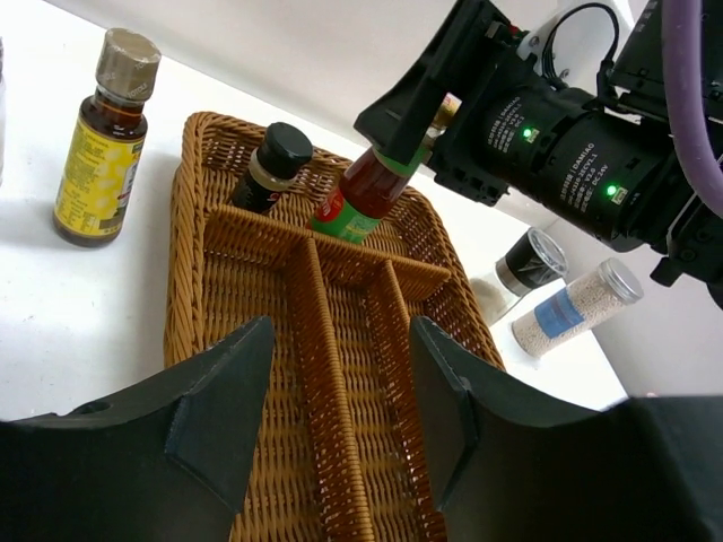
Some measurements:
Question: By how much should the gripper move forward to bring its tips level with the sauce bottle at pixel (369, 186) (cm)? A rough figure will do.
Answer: Around 21 centimeters.

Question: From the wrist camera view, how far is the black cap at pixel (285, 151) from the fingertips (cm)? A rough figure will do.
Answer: Around 22 centimeters.

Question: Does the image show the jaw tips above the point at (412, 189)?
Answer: No.

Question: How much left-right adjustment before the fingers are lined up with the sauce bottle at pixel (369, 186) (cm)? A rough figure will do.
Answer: 2 centimeters to the right.

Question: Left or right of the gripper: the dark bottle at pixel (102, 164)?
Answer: Left.

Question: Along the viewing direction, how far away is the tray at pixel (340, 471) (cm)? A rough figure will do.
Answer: Around 27 centimeters.

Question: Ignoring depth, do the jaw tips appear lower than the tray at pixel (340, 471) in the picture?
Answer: No.

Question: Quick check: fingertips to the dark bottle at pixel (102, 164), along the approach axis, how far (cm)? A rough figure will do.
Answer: Around 14 centimeters.

